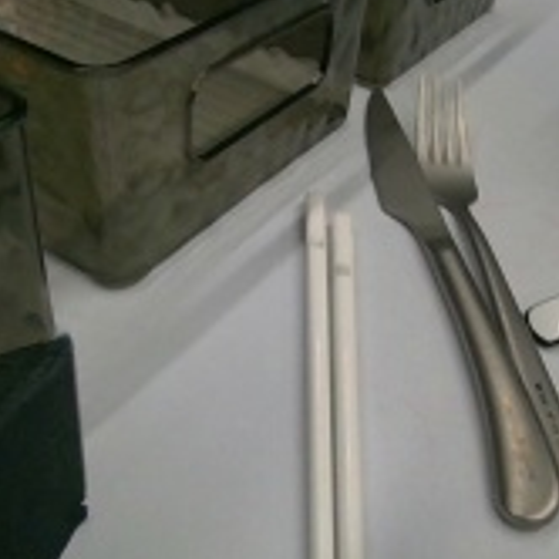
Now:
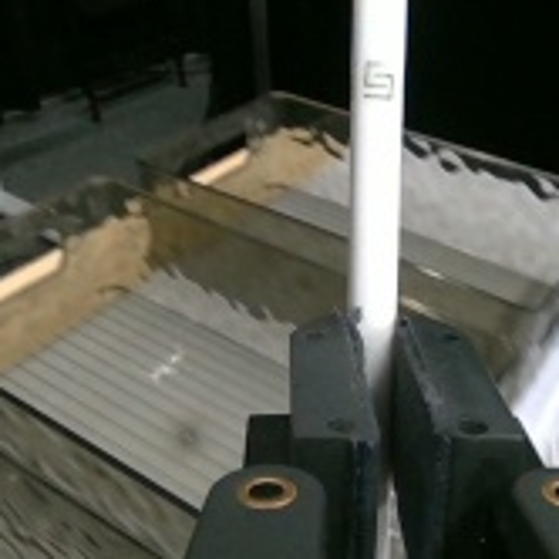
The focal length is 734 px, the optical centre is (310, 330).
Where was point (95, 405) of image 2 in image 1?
out of view
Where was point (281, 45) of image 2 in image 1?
out of view
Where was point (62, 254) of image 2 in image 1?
out of view
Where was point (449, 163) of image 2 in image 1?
out of view
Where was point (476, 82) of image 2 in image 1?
out of view
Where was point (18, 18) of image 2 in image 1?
out of view
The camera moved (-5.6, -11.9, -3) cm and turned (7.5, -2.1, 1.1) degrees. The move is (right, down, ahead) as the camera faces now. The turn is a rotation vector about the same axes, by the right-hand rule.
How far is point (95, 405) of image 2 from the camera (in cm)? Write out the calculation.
In image 1: out of view, so can't triangulate
Estimated depth ≈ 38.3 cm
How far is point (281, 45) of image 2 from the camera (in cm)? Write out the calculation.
In image 1: out of view, so can't triangulate
Estimated depth ≈ 145.5 cm
